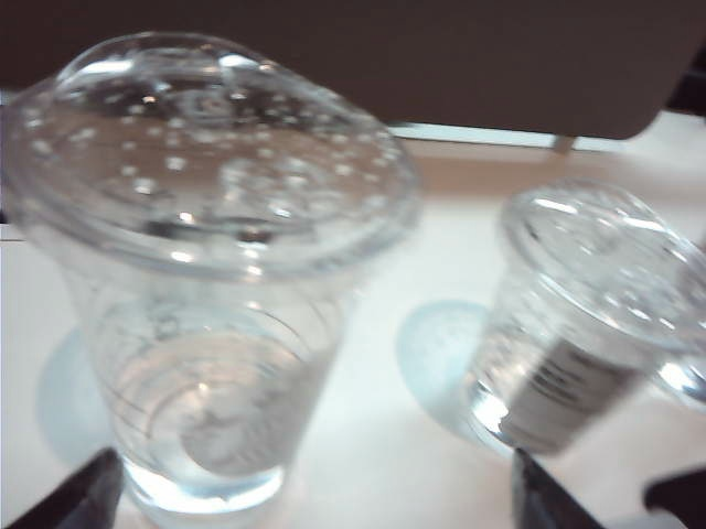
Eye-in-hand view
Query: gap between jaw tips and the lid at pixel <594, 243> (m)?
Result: 0.156
